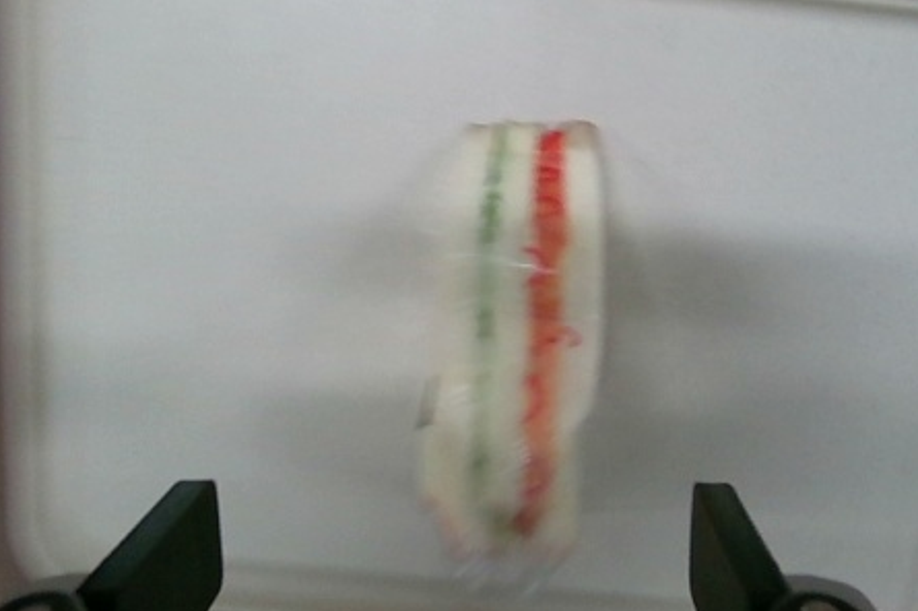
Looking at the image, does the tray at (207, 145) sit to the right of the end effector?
No.

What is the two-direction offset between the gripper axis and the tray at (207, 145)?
Left 10.3 cm, up 6.4 cm.

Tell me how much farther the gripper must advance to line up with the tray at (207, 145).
14.5 cm.

